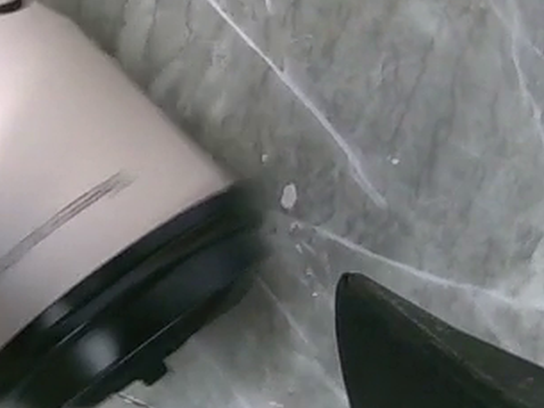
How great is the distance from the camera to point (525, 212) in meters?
0.25

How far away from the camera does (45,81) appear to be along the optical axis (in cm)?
16.3

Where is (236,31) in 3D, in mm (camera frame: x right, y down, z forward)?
(-13, -59, 241)

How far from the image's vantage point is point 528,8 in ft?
0.85

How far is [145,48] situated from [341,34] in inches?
2.67

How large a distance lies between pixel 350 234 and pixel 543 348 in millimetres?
75

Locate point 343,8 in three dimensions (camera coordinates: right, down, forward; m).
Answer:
(0.024, -0.068, 0.248)

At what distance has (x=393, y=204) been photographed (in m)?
0.25

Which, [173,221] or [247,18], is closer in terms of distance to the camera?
[173,221]

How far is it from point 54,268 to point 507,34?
0.604 ft

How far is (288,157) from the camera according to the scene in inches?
9.49

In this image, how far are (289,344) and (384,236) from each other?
0.05m

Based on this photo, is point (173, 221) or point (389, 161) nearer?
point (173, 221)

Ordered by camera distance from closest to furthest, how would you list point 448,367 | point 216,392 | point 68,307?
point 448,367, point 68,307, point 216,392

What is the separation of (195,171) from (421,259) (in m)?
0.11

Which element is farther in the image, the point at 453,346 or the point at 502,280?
the point at 502,280

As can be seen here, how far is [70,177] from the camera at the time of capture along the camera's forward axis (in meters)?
0.15

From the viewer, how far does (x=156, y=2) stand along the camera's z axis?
0.778 ft

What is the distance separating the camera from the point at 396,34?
25.0 cm

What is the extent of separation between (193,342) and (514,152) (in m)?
0.13

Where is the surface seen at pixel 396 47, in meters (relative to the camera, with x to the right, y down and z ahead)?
(0.042, -0.054, 0.250)

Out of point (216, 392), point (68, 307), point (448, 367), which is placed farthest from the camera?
point (216, 392)

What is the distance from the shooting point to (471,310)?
24.8cm
